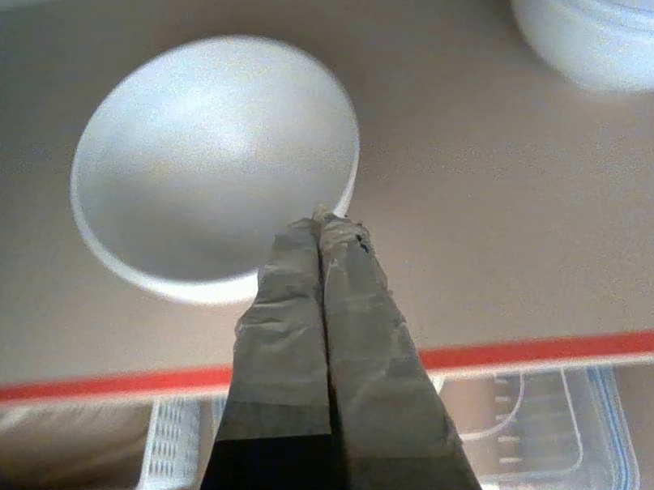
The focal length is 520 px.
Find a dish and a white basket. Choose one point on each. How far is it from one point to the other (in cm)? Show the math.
Dish: at (216, 162), depth ≈ 26.3 cm
White basket: at (77, 469), depth ≈ 46.0 cm
Gap across the image ≈ 27.7 cm
Depth gap = 46.0 − 26.3 = 19.7 cm
Straight-line distance = √(gap across the image² + depth gap²) = √(27.7² + 19.7²) = 34.0 cm
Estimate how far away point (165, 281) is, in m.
0.190
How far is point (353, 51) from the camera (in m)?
0.302
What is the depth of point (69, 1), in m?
0.360
